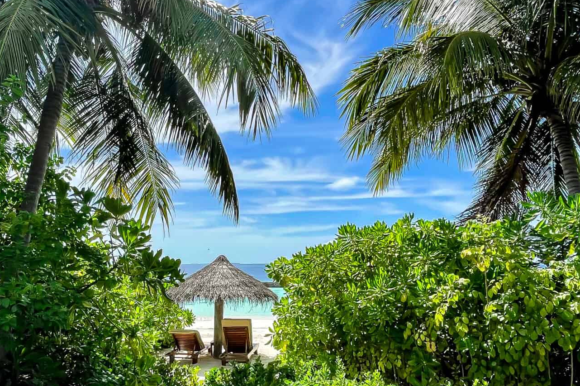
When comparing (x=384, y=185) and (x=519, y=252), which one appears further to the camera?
(x=384, y=185)

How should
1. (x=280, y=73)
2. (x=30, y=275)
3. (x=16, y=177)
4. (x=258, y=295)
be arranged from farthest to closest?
(x=258, y=295) → (x=280, y=73) → (x=16, y=177) → (x=30, y=275)

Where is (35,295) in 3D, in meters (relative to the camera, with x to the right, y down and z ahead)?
(-1.47, 0.59, 2.38)

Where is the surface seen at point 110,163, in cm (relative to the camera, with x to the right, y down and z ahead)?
(-318, -51, 731)

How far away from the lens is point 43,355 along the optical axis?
328cm

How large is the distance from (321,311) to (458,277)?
1.45 metres

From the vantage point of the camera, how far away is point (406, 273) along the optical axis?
4.38m

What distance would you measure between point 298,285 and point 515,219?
239cm

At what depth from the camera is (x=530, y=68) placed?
7.04 meters

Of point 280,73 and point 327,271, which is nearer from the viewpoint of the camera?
point 327,271

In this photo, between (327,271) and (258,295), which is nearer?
(327,271)

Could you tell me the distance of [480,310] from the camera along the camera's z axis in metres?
3.97

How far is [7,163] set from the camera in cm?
299

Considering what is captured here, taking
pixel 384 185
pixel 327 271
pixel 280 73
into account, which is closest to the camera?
pixel 327 271

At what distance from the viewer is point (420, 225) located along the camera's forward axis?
461cm

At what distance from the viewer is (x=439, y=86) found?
20.7ft

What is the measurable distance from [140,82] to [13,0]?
279 cm

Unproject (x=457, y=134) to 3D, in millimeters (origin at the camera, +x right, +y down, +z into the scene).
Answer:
(3184, -1161, 8969)

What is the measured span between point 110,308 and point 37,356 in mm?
685

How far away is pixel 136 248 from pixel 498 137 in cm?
816

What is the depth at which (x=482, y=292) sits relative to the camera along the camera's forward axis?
3.99m

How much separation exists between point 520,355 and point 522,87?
5.10 m

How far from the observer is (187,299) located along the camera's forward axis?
1117 centimetres
